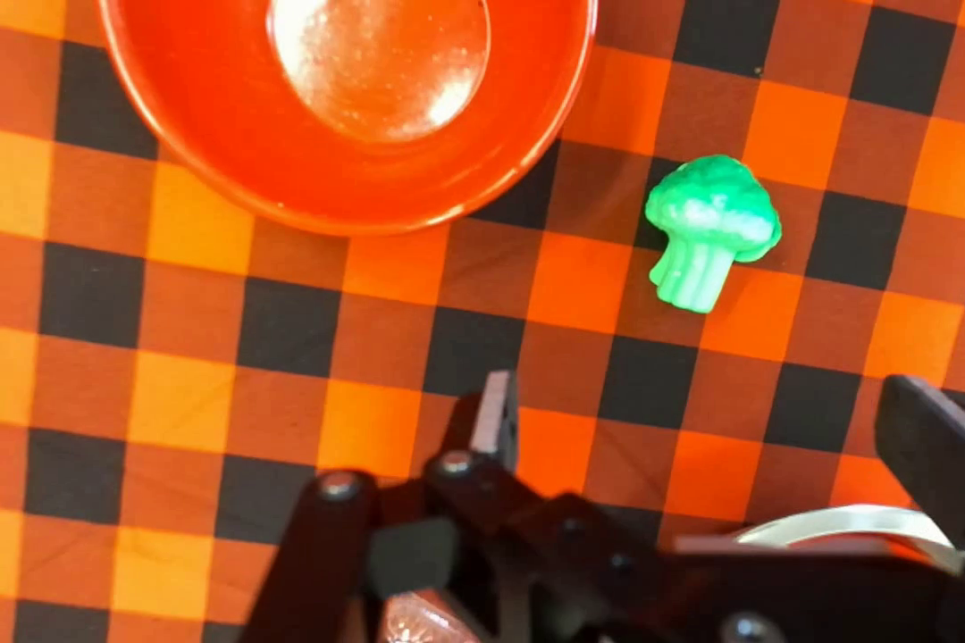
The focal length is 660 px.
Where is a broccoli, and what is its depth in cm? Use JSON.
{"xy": [711, 211], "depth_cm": 24.1}
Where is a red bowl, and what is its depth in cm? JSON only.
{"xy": [339, 186], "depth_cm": 25.8}
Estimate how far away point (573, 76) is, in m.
0.231
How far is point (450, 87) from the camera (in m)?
0.278
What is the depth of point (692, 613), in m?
0.075
